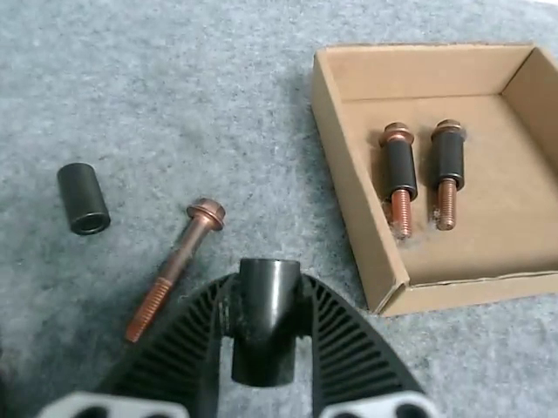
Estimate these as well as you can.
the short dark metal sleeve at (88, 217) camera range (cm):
18.5
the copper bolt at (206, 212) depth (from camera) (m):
0.193
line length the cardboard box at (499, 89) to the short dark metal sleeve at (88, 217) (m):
0.280
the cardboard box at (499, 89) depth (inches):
11.2
